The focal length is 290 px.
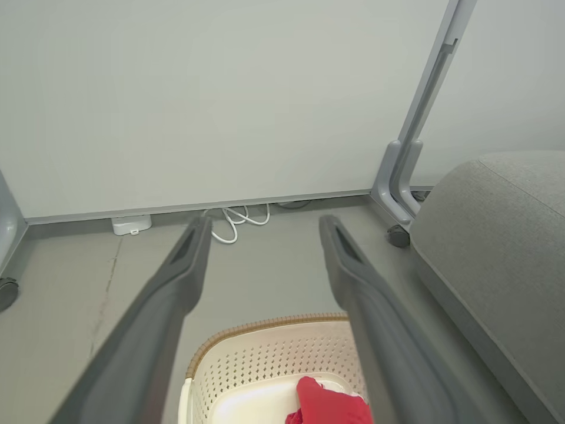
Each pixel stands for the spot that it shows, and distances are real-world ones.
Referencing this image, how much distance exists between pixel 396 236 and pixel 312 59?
1.688 feet

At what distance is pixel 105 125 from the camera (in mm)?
550

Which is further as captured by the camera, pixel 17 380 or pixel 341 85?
pixel 341 85

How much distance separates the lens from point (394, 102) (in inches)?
28.38

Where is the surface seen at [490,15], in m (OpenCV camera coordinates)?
(0.488, -0.460, 0.646)

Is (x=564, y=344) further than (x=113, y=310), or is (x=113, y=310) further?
(x=113, y=310)

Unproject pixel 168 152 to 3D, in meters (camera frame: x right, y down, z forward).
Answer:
(-0.252, -0.131, 0.625)

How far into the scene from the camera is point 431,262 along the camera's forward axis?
59.8cm

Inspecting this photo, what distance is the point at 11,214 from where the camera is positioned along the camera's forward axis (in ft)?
1.917

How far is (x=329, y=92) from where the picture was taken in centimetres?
65.3

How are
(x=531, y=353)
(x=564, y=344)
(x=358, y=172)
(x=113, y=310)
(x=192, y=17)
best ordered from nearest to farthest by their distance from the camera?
(x=564, y=344) → (x=531, y=353) → (x=192, y=17) → (x=113, y=310) → (x=358, y=172)

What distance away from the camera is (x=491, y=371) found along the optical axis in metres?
0.551

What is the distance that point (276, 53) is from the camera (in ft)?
1.856

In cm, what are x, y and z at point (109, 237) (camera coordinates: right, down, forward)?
(-43.4, 6.4, 70.5)

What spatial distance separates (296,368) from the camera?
1.593 ft

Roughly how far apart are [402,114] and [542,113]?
1.751ft

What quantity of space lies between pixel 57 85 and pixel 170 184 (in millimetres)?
284

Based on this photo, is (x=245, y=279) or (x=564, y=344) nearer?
(x=564, y=344)

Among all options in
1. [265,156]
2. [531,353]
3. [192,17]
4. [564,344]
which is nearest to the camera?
[564,344]

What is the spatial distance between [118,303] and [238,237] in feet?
1.033

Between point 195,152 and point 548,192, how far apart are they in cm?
64.7

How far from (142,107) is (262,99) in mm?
244

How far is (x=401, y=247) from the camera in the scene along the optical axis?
0.816 meters
